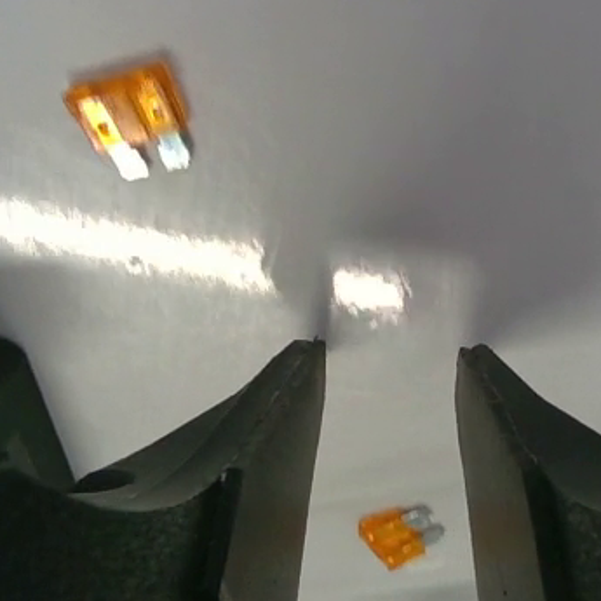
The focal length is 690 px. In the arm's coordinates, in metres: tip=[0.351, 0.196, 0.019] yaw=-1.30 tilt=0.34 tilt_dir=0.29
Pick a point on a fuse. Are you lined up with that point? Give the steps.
Fuse: at (399, 535)
Going straight down, the gripper lands at: (377, 340)
Offset right in the image ≈ 0.004 m
Offset up in the image ≈ -0.067 m
Image right, in the arm's axes = (cos(yaw), sin(yaw)) = (cos(-1.30), sin(-1.30)) = (0.267, -0.964)
Image up, in the arm's axes = (-sin(yaw), cos(yaw)) = (0.964, 0.267)
Move = offset right · image right + offset up · image up = 0.004 · (0.267, -0.964) + (-0.067) · (0.964, 0.267) = (-0.064, -0.022) m
Goal = tip + move = (0.351, 0.196) + (-0.064, -0.022) = (0.287, 0.174) m
Length of the move = √((-0.064)² + (-0.022)²) = 0.068 m
Lined up (within 0.02 m)? 0.068 ≥ 0.02, so no
